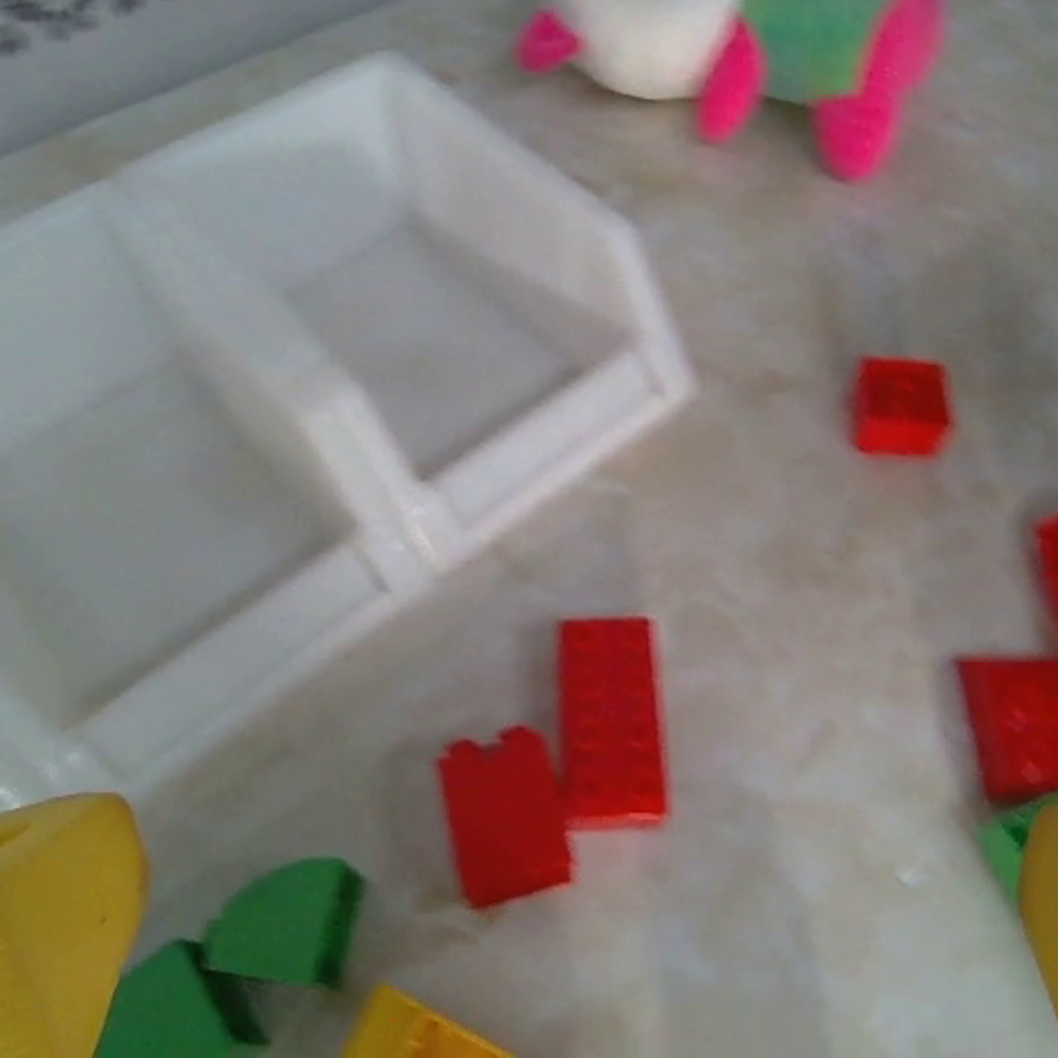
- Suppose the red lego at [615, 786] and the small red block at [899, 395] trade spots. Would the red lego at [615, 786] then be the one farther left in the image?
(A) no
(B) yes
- A
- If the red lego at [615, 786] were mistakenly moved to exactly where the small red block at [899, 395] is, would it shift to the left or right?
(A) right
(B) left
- A
